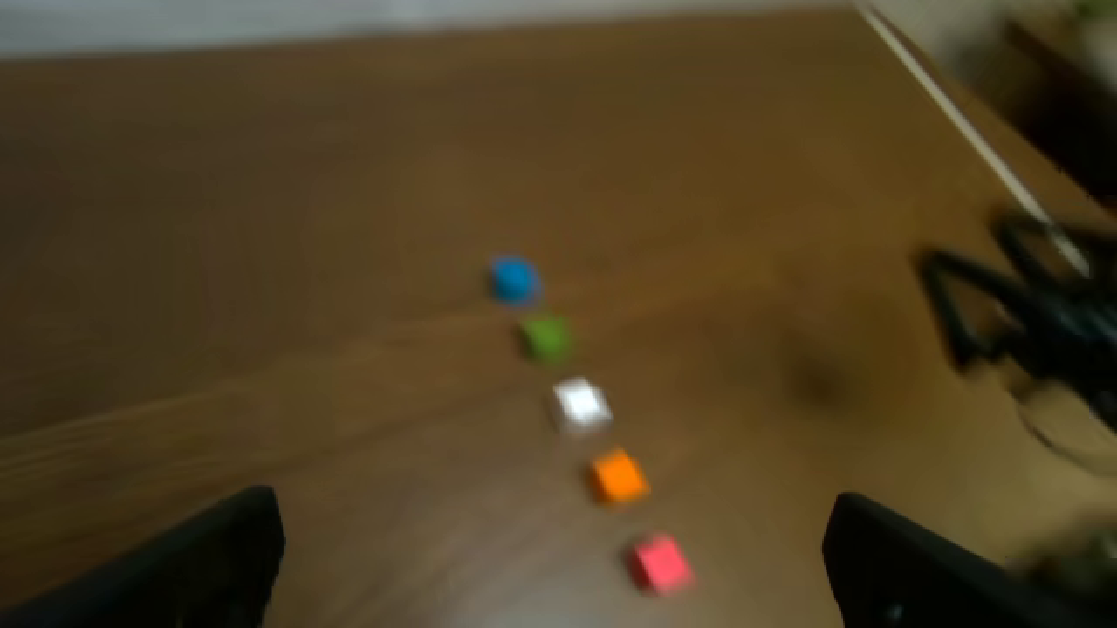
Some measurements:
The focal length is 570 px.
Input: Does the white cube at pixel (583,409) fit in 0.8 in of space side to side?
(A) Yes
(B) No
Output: (B)
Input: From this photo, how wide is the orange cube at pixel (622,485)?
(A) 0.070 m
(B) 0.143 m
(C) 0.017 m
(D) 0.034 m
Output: (D)
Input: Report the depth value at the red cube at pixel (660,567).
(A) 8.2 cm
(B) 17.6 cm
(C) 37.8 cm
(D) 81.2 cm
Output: (C)
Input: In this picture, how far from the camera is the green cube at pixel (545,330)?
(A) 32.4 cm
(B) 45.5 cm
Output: (B)
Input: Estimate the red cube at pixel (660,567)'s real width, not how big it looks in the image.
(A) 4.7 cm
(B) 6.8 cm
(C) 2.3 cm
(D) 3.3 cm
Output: (D)
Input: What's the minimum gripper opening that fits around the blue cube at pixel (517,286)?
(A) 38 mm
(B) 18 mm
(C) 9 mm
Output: (A)
